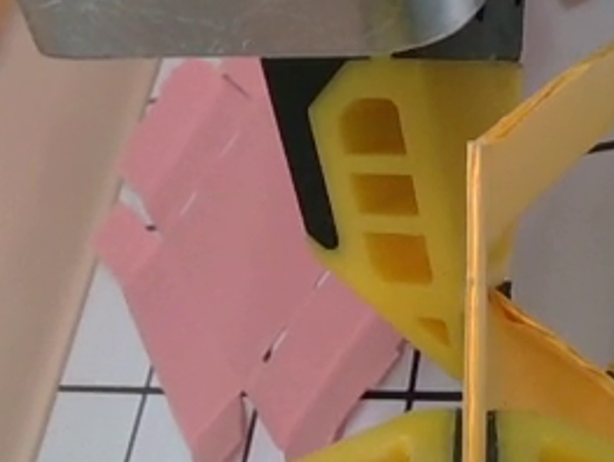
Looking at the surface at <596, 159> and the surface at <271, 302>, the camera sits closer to the surface at <596, 159>.
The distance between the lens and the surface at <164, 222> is 593 mm.
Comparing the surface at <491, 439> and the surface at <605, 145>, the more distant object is the surface at <605, 145>.
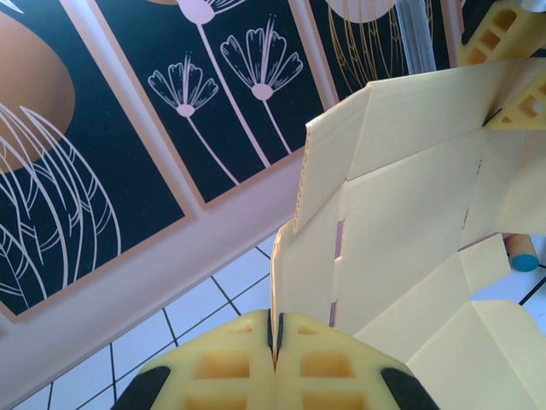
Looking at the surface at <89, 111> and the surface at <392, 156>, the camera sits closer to the surface at <392, 156>.
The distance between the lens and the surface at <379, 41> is 723 mm.
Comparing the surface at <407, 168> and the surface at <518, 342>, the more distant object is the surface at <518, 342>.
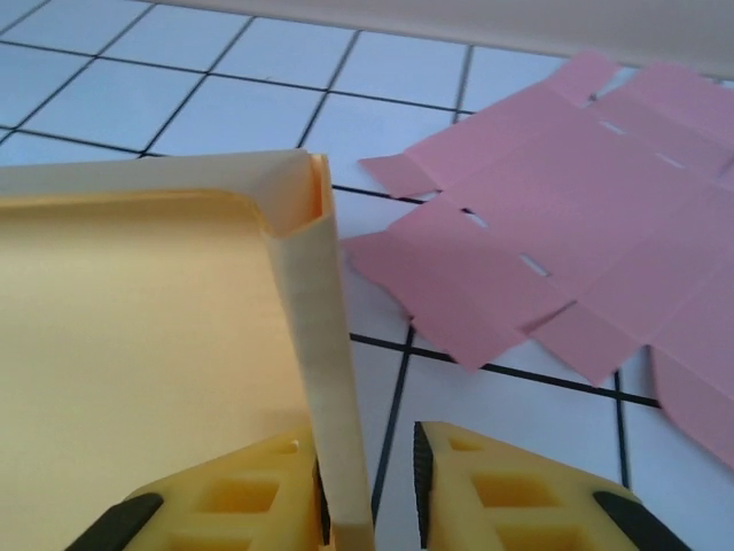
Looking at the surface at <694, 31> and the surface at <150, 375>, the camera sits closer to the surface at <150, 375>.
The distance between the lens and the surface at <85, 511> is 120 mm.
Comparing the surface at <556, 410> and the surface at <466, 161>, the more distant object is the surface at <466, 161>.
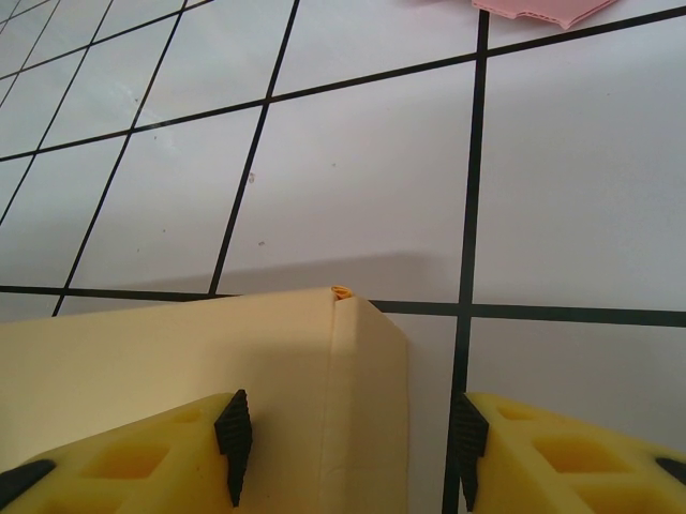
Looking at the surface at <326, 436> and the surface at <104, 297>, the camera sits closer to the surface at <326, 436>.
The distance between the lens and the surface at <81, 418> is 130 mm.
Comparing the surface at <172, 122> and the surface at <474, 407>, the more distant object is the surface at <172, 122>.
